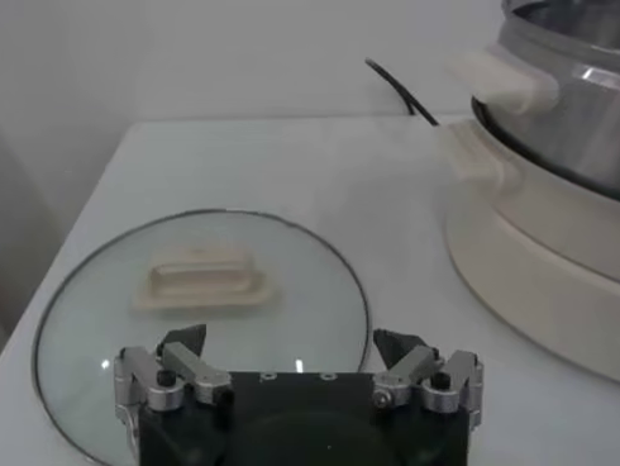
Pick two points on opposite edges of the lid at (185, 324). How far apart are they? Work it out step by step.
Physical size ≈ 27.7 cm
Opposite edges: (35, 387), (344, 258)
Apparent size = sqrt((344 - 35)^2 + (387 - 258)^2) = 335 px
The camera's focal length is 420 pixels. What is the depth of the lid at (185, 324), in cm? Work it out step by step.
Depth = focal length * physical size / apparent size = 420 * 27.7 / 335 = 34.7 cm
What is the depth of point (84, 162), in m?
0.687
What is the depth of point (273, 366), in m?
0.317
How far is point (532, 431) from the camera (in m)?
0.276
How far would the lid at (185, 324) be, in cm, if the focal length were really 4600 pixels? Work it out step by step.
Depth = focal length * physical size / apparent size = 4600 * 27.7 / 335 = 380.4 cm
